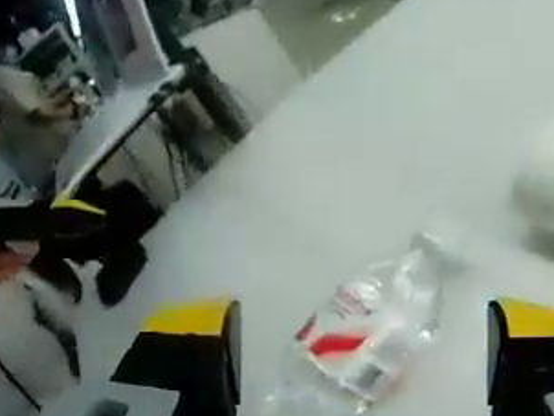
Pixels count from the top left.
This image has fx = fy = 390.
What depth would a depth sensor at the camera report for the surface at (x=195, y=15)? About 453 centimetres.
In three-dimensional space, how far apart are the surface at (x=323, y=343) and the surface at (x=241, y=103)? Roughly 183 centimetres.
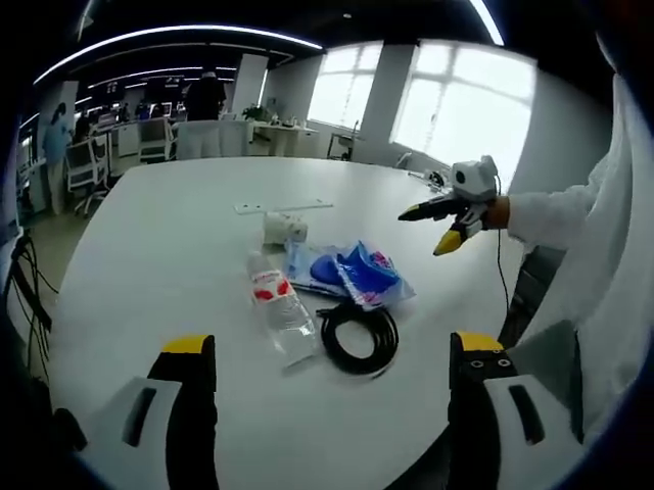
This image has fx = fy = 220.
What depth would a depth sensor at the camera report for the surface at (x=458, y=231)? About 25 centimetres.
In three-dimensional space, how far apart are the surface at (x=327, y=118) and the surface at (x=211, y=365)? Roughly 443 centimetres.
